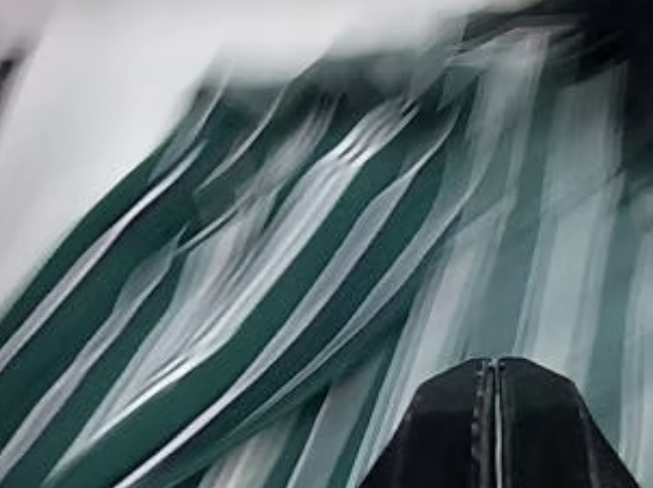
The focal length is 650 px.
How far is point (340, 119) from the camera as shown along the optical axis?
28.9 cm

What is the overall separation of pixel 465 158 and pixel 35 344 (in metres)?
0.16

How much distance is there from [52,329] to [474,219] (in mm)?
145

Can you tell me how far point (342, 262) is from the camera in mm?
237

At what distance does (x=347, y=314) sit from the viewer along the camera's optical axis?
221 millimetres

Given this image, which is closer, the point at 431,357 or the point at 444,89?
the point at 431,357

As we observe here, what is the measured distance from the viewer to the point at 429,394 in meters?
0.08

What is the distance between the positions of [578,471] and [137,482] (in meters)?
0.15

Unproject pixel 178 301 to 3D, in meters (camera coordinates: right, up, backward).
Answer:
(-0.048, -0.020, -0.234)

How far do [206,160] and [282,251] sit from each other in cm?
5.8

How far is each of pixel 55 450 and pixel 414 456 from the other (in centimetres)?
16.1

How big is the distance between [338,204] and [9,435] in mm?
128

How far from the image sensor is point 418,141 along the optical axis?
276 mm

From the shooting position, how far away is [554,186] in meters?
0.25

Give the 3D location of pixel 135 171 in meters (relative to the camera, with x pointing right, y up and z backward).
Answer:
(-0.070, 0.025, -0.281)

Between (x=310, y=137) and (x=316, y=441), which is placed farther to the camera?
(x=310, y=137)

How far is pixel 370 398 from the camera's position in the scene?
7.77 inches

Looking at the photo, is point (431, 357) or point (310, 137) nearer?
point (431, 357)

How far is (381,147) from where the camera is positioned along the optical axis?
275 mm

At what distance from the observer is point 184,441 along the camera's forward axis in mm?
195

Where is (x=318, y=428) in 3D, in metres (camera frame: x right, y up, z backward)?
(-0.003, -0.054, -0.193)
